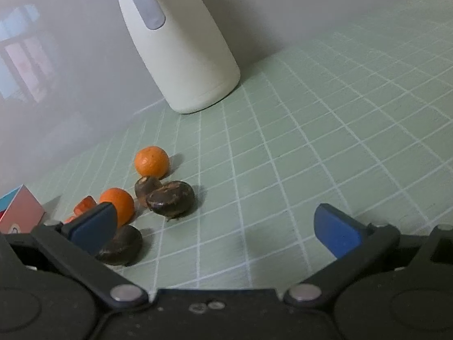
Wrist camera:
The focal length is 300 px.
<question>Verify: width of the dark fruit at 173,199 > 9 cm? Return a boolean.</question>
<answer>false</answer>
<question>What distance separates the dark fruit at 173,199 from the camera?</question>
<answer>24.3 cm</answer>
